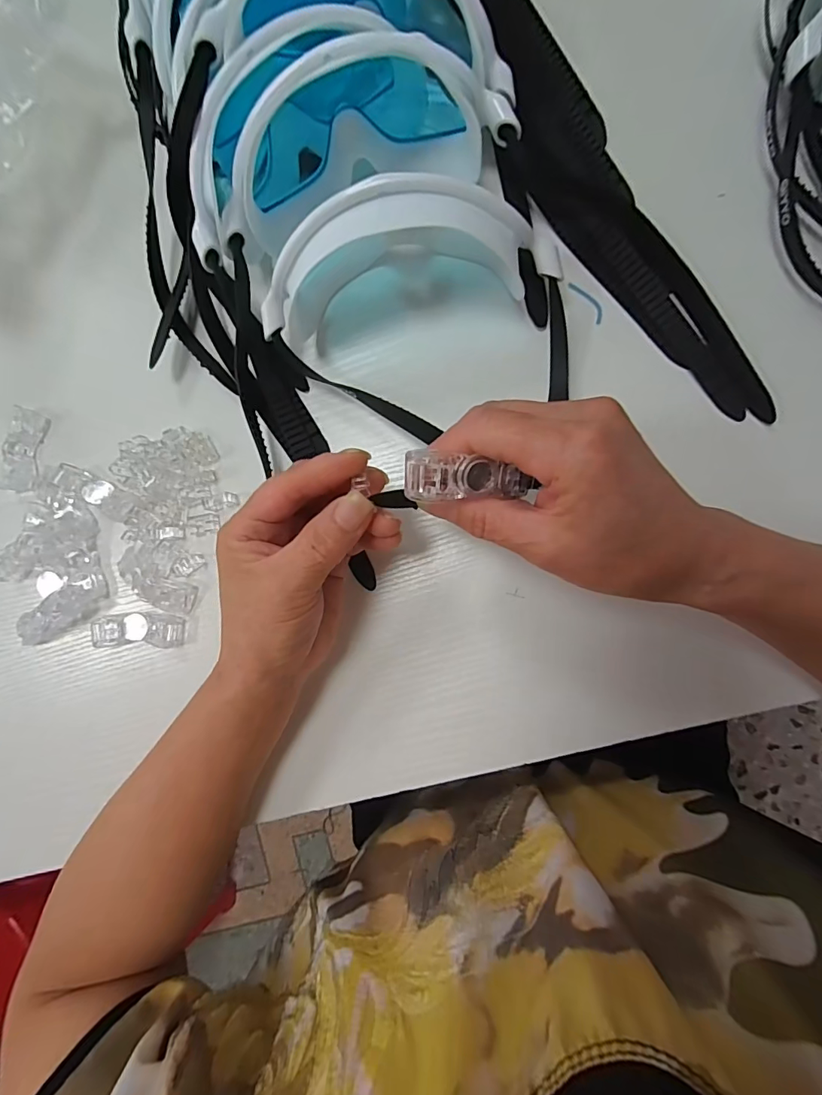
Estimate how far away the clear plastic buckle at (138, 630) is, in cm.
27.6
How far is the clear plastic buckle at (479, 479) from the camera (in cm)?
17.3
